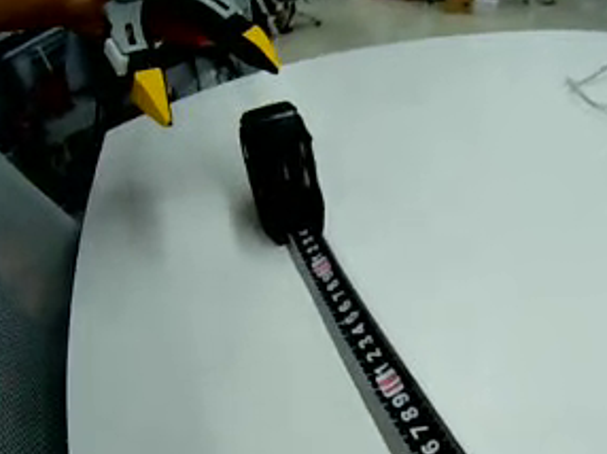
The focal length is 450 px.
camera range to the case at column 276, row 168 - 299 millimetres
camera range to the blade at column 395, row 402 - 198 millimetres
camera range to the point at column 126, row 404 - 241 millimetres
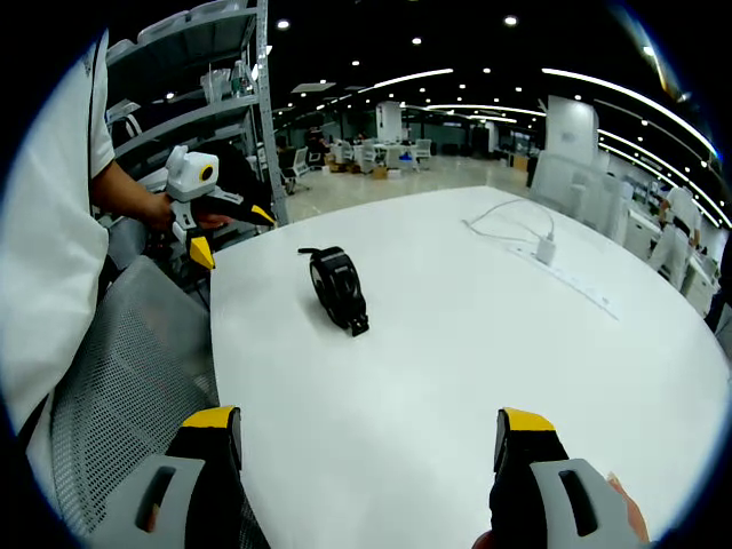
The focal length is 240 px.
camera range to the point at column 251, row 206 - 350 millimetres
camera range to the point at column 213, row 160 - 256 millimetres
camera range to the point at column 461, row 133 - 4508 millimetres
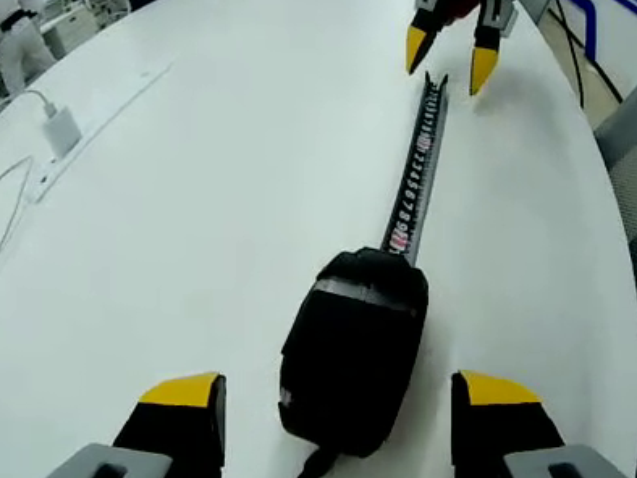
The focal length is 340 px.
camera range to the point at column 595, row 189 - 228 millimetres
camera range to the point at column 458, row 338 - 179 millimetres
camera range to the point at column 417, row 47 - 285 millimetres
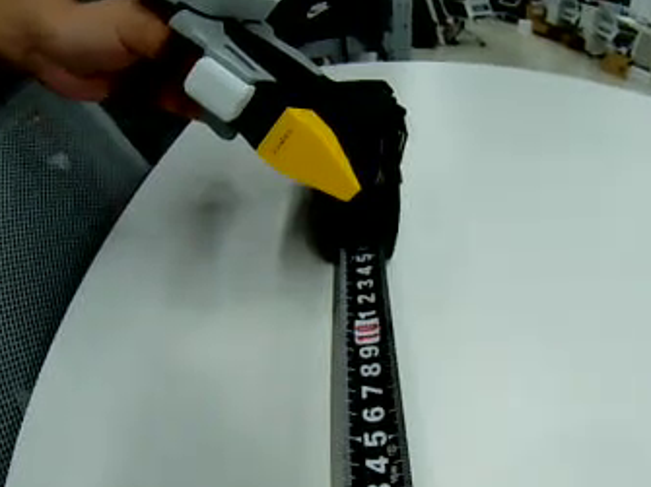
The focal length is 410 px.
camera range to the black tape measure case at column 368, row 165 - 198 millimetres
camera range to the dark numbered blade at column 374, row 429 - 135 millimetres
camera range to the point at column 342, row 158 - 183 millimetres
